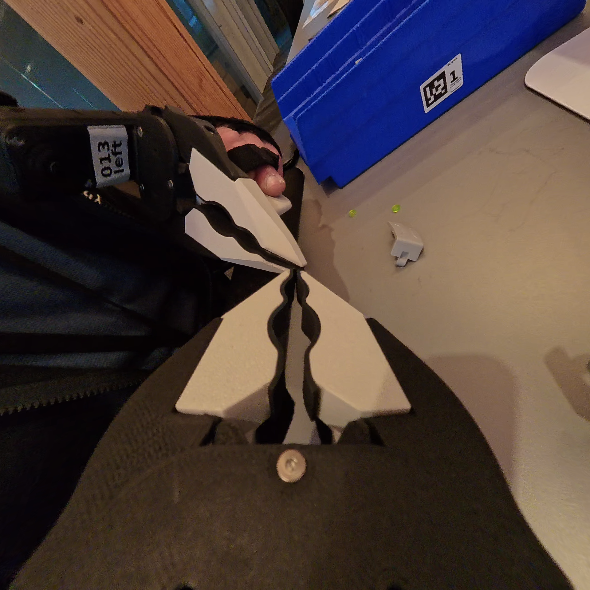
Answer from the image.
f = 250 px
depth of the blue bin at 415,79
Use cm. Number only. 24.2
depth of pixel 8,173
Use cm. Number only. 12.8
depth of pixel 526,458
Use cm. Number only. 12.5
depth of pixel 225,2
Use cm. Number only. 358.0
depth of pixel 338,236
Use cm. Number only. 28.1
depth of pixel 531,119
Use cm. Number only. 21.2
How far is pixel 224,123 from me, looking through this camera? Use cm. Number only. 19.8
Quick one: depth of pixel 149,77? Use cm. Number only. 50.9
